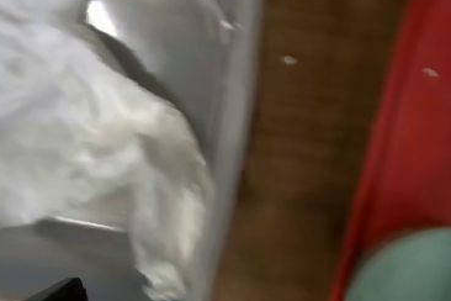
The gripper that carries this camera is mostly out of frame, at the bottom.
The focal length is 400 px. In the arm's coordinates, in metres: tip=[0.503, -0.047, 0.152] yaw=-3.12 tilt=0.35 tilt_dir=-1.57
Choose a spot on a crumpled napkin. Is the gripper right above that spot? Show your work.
Crumpled napkin: pixel (26, 144)
Going straight down, the gripper lands at: (281, 182)
Offset right in the image ~ -0.147 m
Offset up in the image ~ 0.024 m
Image right, in the arm's axes = (cos(yaw), sin(yaw)) = (cos(-3.12), sin(-3.12)) = (-1.000, -0.022)
Image up, in the arm's axes = (-sin(yaw), cos(yaw)) = (0.022, -1.000)
Move = offset right * image right + offset up * image up = -0.147 * (-1.000, -0.022) + 0.024 * (0.022, -1.000) = (0.148, -0.021) m
New position = tip + move = (0.503, -0.047) + (0.148, -0.021) = (0.651, -0.068) m
Length of the move = sqrt(0.148**2 + (-0.021)**2) = 0.149 m
Lined up (within 0.02 m)? 0.149 >= 0.02, so no
